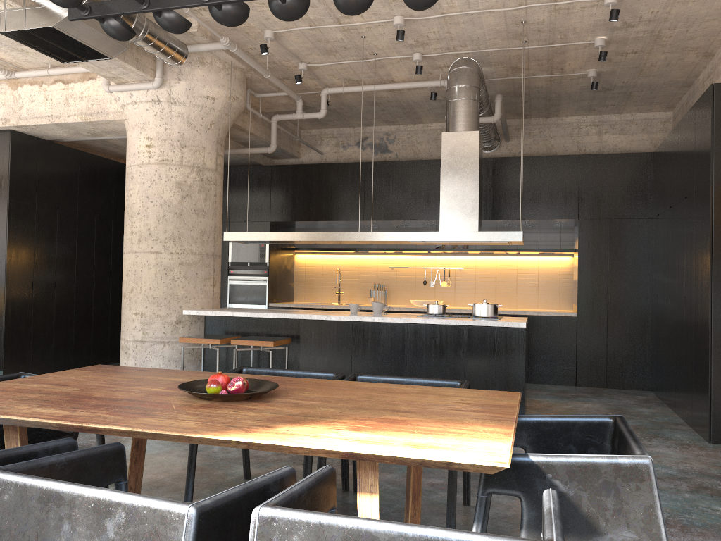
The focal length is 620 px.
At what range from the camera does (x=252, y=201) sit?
371 inches

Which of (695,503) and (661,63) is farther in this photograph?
(661,63)

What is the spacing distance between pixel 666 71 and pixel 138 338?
6.66m

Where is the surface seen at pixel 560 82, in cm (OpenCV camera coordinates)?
(246, -231, 768)

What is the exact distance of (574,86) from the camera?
7.80 meters

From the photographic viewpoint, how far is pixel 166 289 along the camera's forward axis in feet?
21.9

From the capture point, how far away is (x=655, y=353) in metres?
7.61

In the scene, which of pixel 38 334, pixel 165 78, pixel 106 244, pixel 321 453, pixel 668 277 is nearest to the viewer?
pixel 321 453

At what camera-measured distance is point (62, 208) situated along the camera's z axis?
8258 millimetres

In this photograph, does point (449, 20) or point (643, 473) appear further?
point (449, 20)

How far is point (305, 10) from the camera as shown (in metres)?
2.90

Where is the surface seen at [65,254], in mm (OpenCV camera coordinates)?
(-3930, -211, 8328)

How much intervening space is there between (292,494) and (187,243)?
5488 mm

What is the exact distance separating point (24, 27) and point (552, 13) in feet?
14.5

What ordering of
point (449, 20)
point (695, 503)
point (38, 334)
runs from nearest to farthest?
point (695, 503) → point (449, 20) → point (38, 334)

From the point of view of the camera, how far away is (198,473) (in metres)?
4.10

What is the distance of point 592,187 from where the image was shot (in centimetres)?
810

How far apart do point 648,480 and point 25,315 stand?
7.63 meters

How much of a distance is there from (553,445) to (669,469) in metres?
2.32

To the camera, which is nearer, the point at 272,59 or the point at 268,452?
the point at 268,452

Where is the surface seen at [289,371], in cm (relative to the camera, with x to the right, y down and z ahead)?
(-43, 61, 377)

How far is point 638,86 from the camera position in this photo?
25.4ft

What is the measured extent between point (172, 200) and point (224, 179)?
294 cm
